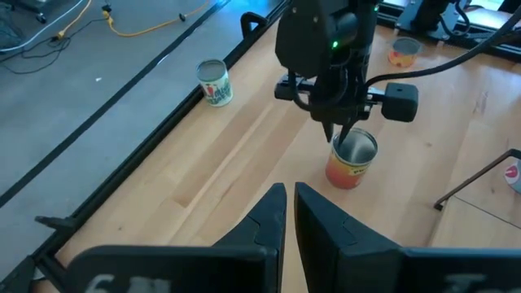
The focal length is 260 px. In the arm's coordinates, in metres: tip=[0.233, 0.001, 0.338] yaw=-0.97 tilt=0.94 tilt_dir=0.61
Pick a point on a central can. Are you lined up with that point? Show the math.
Central can: at (351, 159)
Going straight down, the gripper lands at: (273, 290)
Error right in the picture ≈ 0.119 m
Error up in the picture ≈ 0.165 m
Picture right, in the arm's axes = (cos(yaw), sin(yaw)) = (cos(-0.97), sin(-0.97)) = (0.565, -0.825)
Picture up, in the arm's axes = (-sin(yaw), cos(yaw)) = (0.825, 0.565)
Move = error right × picture right + error up × picture up = 0.119 × (0.565, -0.825) + 0.165 × (0.825, 0.565) = (0.203, -0.005) m
New position = tip + move = (0.233, 0.001) + (0.203, -0.005) = (0.436, -0.004) m
Length of the move = √(0.203² + (-0.005)²) = 0.203 m
Lined up (within 0.02 m)? 0.203 ≥ 0.02, so no
